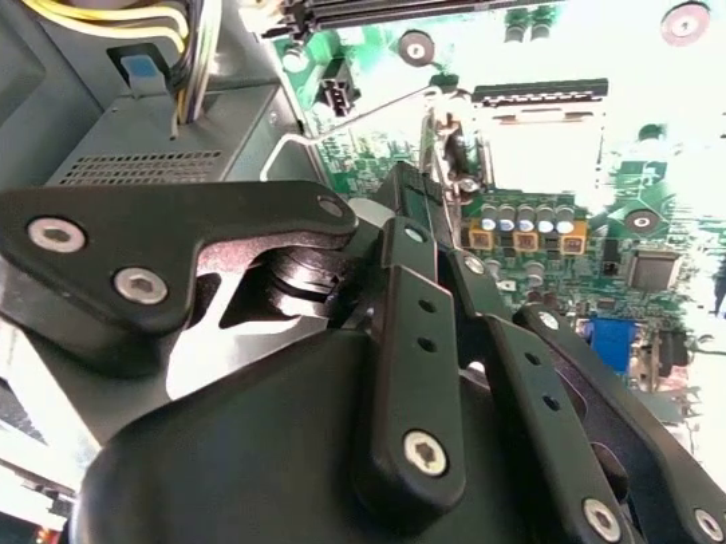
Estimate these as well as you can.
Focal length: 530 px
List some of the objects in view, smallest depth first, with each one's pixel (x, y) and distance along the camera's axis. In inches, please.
1. yellow cable: [105, 31]; 5.3 in
2. blue heatsink: [611, 339]; 9.8 in

